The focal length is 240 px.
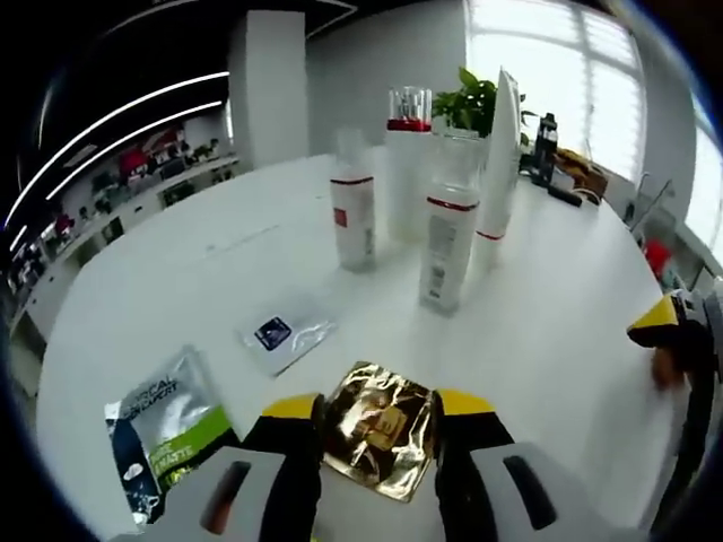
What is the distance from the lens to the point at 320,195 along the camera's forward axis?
39.3 centimetres

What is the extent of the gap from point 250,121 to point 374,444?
103.74 inches

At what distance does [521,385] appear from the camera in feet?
0.393

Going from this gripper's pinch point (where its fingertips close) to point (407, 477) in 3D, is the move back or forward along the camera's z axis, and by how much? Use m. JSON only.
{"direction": "back", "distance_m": 0.039}

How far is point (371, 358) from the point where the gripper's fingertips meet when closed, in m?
0.019

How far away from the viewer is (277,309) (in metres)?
0.176

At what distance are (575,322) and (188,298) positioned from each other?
0.365m

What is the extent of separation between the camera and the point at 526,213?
35.4 centimetres

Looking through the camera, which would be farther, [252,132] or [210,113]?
[210,113]

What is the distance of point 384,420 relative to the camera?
109 mm

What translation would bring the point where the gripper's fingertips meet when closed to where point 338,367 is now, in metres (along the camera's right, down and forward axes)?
(-0.018, -0.001, 0.014)

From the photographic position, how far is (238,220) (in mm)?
327

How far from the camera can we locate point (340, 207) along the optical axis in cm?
18.0

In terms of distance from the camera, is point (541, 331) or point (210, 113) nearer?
point (541, 331)

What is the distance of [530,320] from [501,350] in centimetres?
4.8

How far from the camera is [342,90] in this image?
7.181 feet

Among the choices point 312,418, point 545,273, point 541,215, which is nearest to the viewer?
point 312,418

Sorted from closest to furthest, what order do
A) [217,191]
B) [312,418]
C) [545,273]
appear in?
[312,418]
[545,273]
[217,191]

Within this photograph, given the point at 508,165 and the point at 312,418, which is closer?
the point at 312,418

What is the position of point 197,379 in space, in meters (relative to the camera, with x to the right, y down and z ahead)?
(-0.118, 0.064, 0.120)

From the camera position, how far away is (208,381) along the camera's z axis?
121mm

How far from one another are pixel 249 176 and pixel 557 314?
80.4 centimetres

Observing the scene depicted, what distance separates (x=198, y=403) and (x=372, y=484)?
0.113 metres

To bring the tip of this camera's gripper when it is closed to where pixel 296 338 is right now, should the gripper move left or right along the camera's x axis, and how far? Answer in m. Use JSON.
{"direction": "left", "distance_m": 0.049}

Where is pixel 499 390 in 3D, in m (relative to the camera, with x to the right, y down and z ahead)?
(0.077, 0.063, 0.120)

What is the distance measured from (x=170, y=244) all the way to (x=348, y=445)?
40.0 cm

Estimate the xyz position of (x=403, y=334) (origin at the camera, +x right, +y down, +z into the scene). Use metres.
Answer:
(0.021, 0.033, 0.158)
